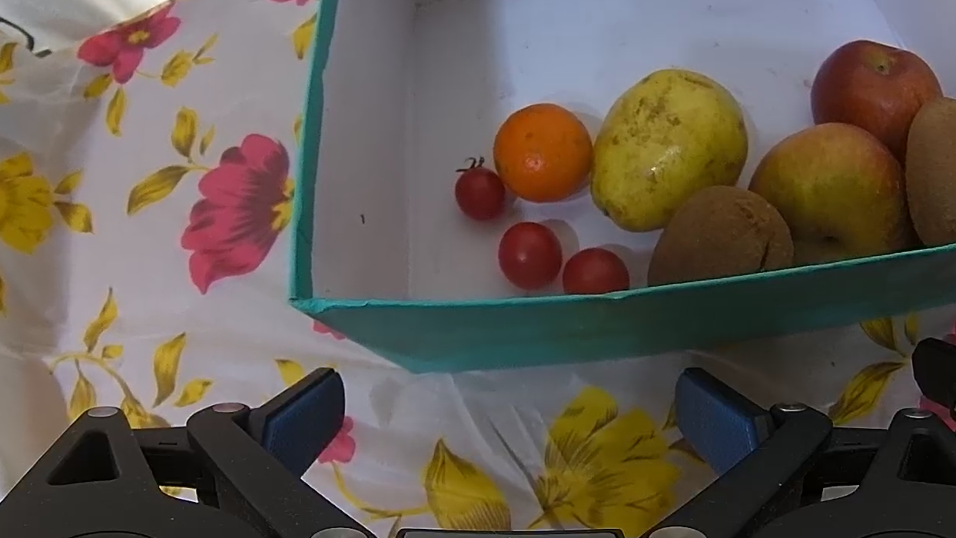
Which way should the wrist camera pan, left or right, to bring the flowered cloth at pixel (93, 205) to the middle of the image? Left.
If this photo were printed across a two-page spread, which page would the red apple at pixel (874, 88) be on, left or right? Right.
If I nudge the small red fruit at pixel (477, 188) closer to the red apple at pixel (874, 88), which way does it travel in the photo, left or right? Right.
